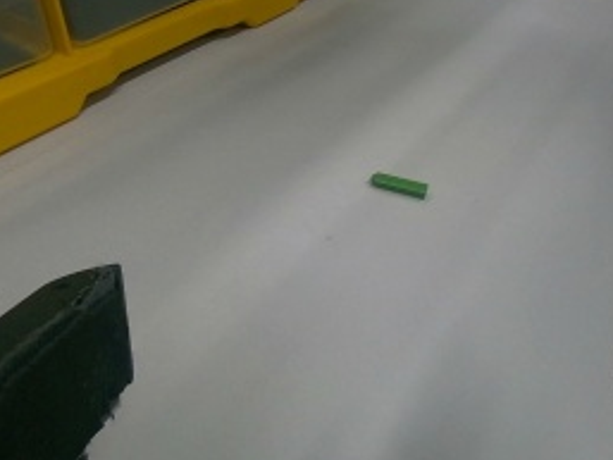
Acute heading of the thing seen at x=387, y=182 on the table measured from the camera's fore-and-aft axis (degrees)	70°
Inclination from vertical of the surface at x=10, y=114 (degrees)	0°
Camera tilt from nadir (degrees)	46°
